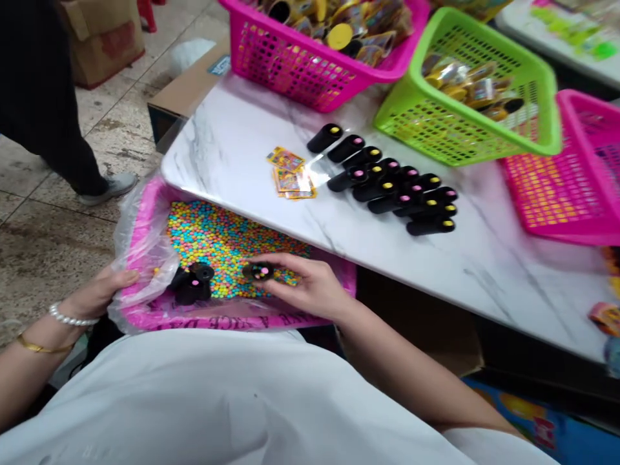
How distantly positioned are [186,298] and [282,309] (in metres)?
0.147

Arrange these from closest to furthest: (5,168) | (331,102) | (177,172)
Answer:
(177,172)
(331,102)
(5,168)

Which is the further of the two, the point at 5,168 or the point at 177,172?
the point at 5,168

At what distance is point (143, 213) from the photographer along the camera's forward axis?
0.189m

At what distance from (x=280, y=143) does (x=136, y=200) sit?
9.14 inches

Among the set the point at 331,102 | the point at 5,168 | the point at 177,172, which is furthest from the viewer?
the point at 5,168

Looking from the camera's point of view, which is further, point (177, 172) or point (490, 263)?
point (490, 263)

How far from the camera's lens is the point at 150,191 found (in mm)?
195

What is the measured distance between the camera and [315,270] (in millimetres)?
262

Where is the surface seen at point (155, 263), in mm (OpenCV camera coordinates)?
(-174, 50, 193)

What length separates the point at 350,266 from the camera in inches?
15.99

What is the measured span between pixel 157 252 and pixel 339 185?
0.284 m

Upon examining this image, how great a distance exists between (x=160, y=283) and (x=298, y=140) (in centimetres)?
33.3

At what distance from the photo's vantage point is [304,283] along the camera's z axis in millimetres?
267

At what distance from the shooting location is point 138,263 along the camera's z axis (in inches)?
7.19

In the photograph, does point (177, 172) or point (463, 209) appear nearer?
point (177, 172)

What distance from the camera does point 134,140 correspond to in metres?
0.755

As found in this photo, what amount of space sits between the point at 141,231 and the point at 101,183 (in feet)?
2.191

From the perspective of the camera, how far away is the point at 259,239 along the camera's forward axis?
0.368m

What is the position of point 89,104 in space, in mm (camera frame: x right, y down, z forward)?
(-993, -830, 639)

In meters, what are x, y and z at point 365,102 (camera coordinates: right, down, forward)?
(0.088, -0.309, 0.436)

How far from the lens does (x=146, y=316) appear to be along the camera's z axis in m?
0.176

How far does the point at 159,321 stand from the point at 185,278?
0.082m
